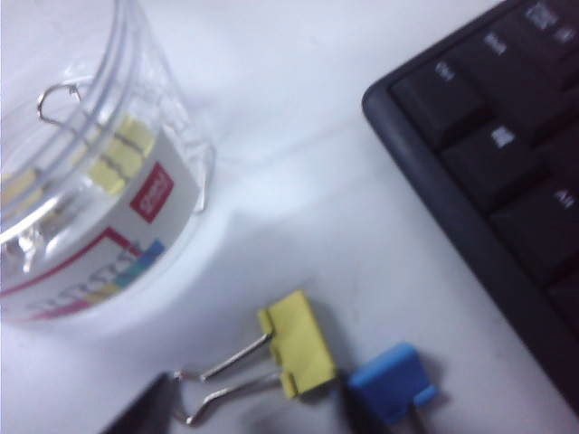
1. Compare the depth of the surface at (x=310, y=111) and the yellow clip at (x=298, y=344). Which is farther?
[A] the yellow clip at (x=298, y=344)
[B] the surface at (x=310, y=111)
[B]
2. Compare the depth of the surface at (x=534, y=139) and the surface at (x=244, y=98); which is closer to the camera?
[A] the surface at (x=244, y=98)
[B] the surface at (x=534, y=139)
[B]
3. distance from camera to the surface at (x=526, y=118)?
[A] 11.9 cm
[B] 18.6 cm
[A]
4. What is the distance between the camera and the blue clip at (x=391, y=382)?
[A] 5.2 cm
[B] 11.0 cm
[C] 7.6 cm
[B]
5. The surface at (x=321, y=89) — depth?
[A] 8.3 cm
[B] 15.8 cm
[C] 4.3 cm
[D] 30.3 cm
[B]
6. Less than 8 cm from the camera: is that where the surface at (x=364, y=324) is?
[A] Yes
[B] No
[B]
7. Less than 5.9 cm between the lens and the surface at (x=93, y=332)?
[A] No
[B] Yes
[A]
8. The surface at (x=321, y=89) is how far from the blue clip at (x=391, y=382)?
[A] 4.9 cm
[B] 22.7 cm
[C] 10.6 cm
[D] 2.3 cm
[C]
